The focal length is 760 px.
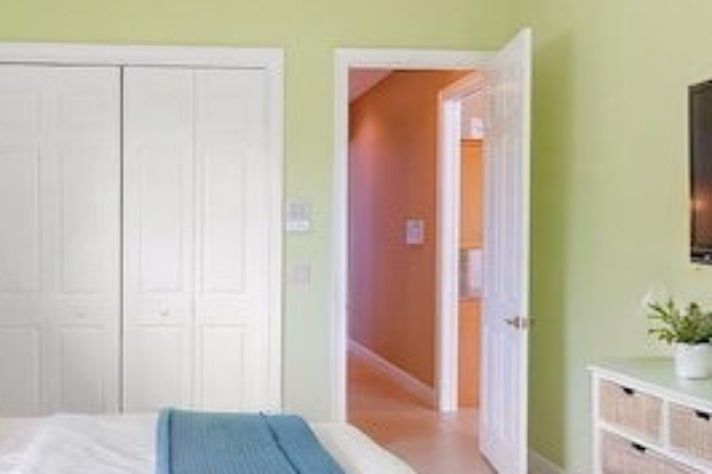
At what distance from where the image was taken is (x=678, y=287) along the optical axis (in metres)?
3.27

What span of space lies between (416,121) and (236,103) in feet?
9.15

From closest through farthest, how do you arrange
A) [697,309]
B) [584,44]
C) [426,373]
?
1. [697,309]
2. [584,44]
3. [426,373]

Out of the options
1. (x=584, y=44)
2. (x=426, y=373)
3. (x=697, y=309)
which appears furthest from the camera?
(x=426, y=373)

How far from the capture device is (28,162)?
3.96 metres

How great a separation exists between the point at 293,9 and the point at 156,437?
8.91ft

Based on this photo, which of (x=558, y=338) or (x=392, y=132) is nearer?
(x=558, y=338)

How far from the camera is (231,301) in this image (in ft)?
13.8

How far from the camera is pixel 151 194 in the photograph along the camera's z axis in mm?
4109

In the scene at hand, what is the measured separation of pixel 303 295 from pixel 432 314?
2329 mm

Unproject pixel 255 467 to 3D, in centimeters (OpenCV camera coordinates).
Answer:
(-31, 68, 220)

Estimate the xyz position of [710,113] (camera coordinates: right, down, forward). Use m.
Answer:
(1.21, -0.43, 2.98)

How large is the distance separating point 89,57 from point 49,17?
0.31 meters

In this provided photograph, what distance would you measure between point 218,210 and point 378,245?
390 centimetres

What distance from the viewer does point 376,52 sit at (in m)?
4.44

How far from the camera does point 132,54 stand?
407cm

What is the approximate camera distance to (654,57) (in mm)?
3427

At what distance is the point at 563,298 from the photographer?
4.16 meters

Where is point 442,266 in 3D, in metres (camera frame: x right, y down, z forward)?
(0.61, 0.23, 6.03)

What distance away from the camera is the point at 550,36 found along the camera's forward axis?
4.26m

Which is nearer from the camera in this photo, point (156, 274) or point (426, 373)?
point (156, 274)

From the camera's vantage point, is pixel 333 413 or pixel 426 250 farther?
pixel 426 250

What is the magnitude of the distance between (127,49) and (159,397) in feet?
6.37
